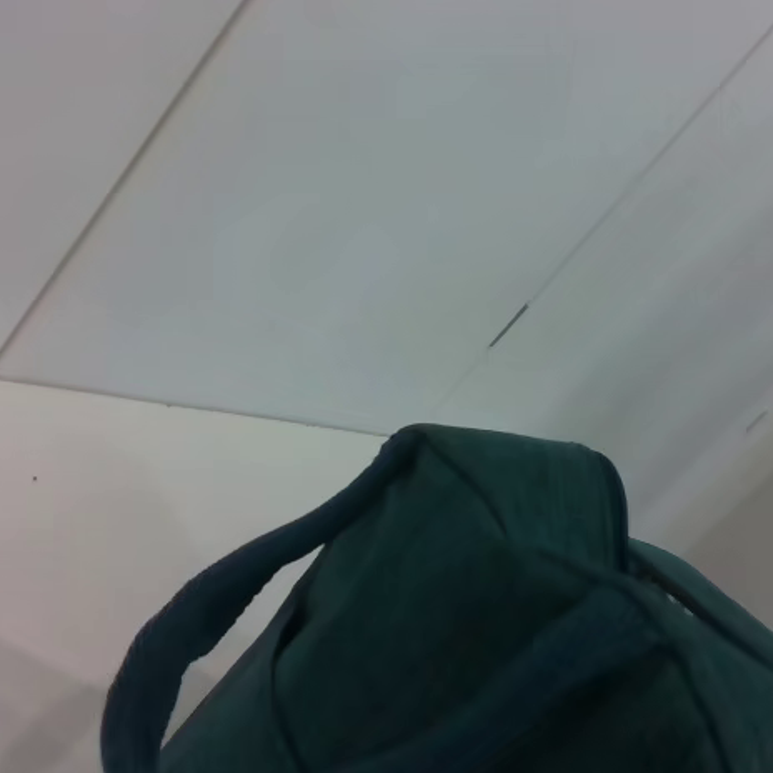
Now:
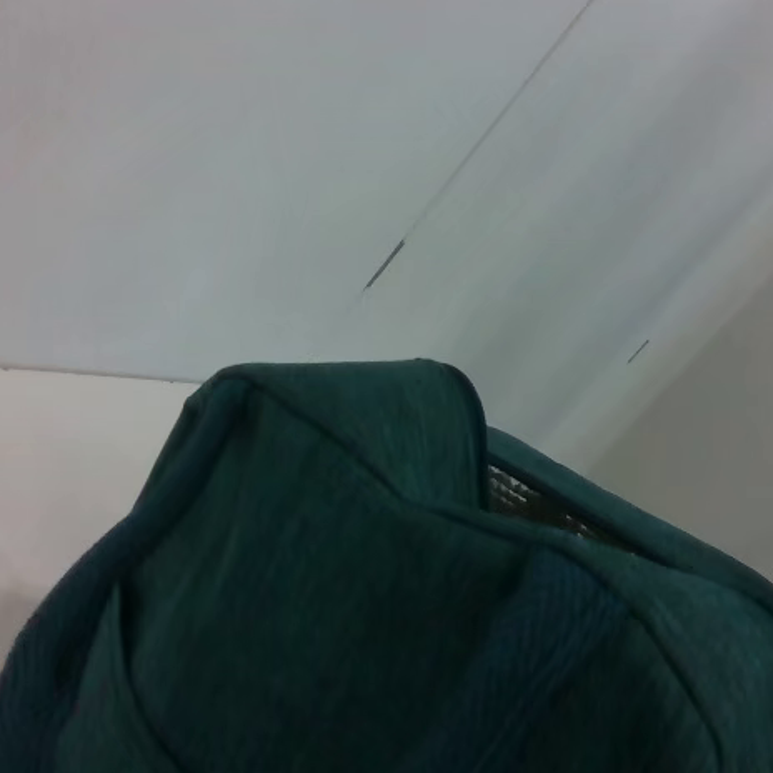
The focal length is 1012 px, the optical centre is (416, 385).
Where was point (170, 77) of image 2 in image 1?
[331, 155]
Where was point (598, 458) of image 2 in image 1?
[711, 529]
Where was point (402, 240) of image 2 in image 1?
[525, 304]
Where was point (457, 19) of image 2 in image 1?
[589, 103]
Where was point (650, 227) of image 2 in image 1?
[771, 299]
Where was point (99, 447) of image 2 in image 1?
[243, 479]
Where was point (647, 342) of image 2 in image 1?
[765, 413]
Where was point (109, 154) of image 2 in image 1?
[273, 220]
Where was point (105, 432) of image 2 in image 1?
[249, 466]
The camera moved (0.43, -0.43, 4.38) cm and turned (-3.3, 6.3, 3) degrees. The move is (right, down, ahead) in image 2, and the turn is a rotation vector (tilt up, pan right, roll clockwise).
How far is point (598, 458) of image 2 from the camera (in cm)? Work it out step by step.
In image 1: (711, 529)
Lens distortion: small
Corrected for the turn = (711, 529) rotated by (3.3, -6.3, -3) degrees = (598, 455)
Parallax in y = 455 − 458 = -3 px, too small to triangulate
Estimated depth ≈ 182.7 cm
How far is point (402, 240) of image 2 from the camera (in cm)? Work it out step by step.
In image 1: (525, 304)
Lens distortion: small
Corrected for the turn = (525, 304) rotated by (3.3, -6.3, -3) degrees = (408, 243)
Parallax in x = 408 − 402 = 6 px, too small to triangulate
Estimated depth ≈ 73.1 cm
